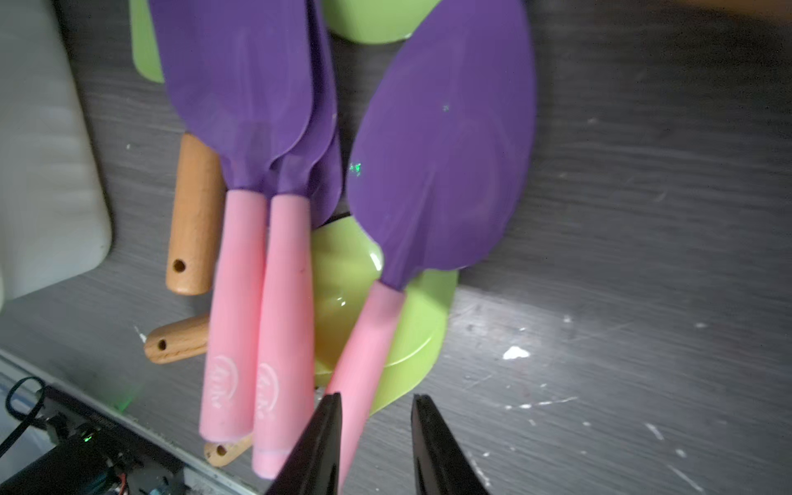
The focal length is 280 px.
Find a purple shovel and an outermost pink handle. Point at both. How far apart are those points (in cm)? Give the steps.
Purple shovel: at (441, 150), depth ≈ 10.5 cm
Outermost pink handle: at (229, 372), depth ≈ 11.7 cm
Difference in the image plane ≈ 12.0 cm
Depth difference = 11.7 - 10.5 = 1.2 cm
Total distance = √(difference in the image plane² + depth difference²) = √(12.0² + 1.2²) = 12.1 cm
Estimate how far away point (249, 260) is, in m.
0.122
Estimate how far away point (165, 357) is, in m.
0.170
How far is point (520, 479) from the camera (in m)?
0.151
